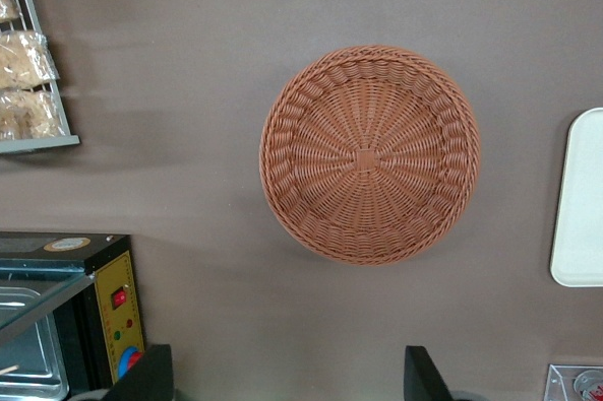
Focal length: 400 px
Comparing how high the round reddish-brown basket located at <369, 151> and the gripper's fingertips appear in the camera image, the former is higher.
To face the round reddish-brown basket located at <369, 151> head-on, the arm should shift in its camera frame up.
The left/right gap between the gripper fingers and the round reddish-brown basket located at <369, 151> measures 83 millimetres to the right.
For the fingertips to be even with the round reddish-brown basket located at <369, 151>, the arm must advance 417 millimetres.
